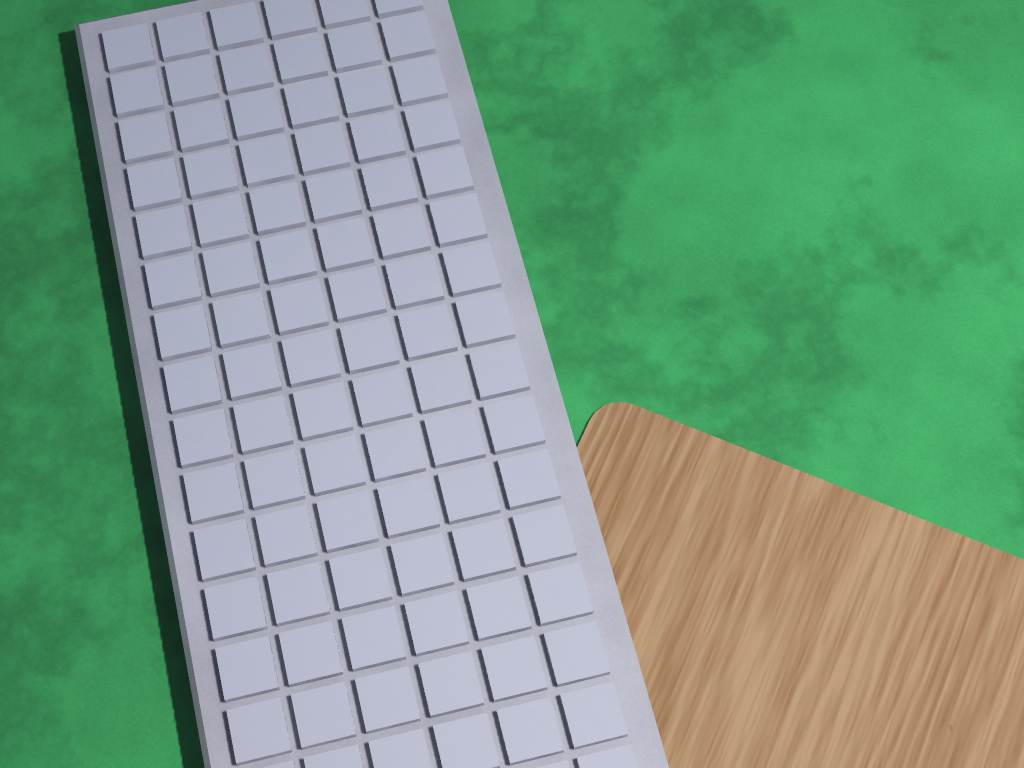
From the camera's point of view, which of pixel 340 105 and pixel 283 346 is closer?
pixel 283 346

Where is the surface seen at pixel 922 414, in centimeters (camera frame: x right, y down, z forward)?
(13.3, 1.0, 56.9)

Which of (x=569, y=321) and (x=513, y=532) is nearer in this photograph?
(x=513, y=532)

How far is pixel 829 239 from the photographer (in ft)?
1.957

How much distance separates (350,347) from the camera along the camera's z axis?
0.558 m

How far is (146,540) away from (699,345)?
189mm

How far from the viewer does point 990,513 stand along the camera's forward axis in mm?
554

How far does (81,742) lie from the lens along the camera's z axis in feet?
1.718

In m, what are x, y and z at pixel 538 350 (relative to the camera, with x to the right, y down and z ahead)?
(0.008, -0.011, 0.561)

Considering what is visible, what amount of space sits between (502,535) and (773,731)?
0.100 meters

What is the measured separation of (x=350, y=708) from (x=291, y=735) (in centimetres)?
1.9

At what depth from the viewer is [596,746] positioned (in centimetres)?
50.7

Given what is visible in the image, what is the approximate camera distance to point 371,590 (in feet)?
1.720

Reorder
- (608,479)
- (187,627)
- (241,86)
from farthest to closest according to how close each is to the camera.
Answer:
(241,86)
(608,479)
(187,627)

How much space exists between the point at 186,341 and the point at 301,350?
37 millimetres

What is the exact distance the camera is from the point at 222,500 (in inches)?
21.12

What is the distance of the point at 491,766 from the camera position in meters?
0.502
